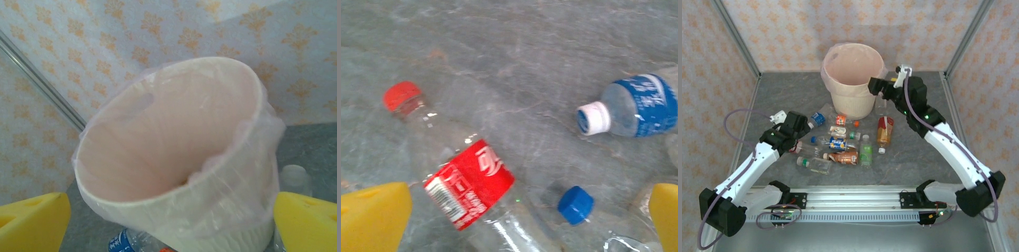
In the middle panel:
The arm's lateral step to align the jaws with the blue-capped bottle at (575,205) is 39 millimeters to the right.
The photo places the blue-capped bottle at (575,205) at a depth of 203 millimeters.
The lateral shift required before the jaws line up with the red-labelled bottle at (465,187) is 47 millimeters to the left.
